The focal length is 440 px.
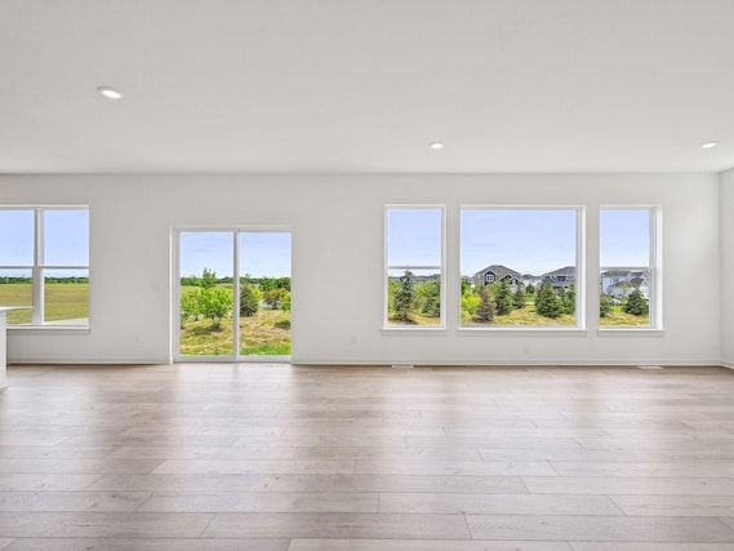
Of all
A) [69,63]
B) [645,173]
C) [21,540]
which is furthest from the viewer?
[645,173]

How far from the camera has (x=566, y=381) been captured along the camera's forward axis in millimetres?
5089

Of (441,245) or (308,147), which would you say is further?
(441,245)

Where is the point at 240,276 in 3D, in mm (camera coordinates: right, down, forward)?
(-1822, 19, 6422)

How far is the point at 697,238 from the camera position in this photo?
19.6 ft

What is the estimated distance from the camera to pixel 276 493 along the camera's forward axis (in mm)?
2462

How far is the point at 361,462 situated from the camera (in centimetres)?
285

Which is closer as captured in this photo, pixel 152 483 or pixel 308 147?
pixel 152 483

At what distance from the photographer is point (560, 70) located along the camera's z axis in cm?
306

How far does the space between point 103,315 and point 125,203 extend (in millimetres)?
1621

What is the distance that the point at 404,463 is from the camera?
9.27 feet

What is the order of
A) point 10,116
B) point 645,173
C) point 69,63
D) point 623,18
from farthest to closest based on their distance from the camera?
1. point 645,173
2. point 10,116
3. point 69,63
4. point 623,18

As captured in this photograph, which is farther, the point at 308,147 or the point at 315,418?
the point at 308,147

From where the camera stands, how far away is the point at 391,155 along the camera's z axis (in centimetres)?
525

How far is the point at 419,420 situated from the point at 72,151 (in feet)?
16.2

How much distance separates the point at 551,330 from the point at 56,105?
6139 mm

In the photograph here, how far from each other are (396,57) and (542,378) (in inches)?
158

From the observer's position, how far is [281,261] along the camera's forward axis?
6.43 meters

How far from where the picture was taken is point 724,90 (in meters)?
3.35

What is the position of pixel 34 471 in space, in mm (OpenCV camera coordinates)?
(-2047, 1208, 2780)

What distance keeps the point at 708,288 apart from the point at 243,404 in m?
6.28

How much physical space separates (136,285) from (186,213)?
1.25 metres

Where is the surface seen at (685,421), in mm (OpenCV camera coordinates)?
(2683, 1227, 3606)
